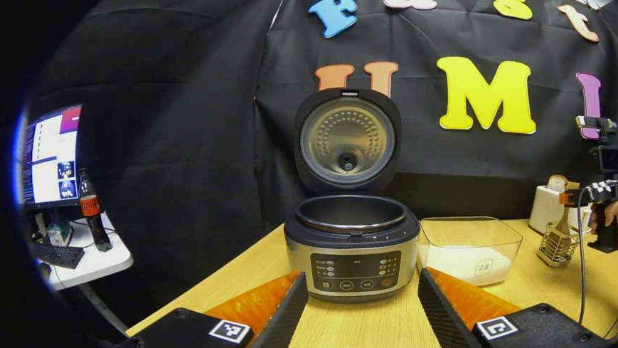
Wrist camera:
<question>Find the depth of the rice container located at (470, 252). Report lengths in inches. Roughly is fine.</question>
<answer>approximately 10 in</answer>
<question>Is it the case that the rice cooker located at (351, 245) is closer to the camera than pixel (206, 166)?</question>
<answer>yes</answer>
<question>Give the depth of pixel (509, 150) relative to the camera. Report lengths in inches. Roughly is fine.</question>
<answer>approximately 19 in</answer>
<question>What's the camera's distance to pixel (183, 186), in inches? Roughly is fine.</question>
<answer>approximately 30 in</answer>
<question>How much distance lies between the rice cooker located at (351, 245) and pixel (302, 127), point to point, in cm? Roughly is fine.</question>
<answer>approximately 27 cm</answer>
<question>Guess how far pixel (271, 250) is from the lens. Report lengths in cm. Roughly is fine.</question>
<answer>approximately 50 cm</answer>
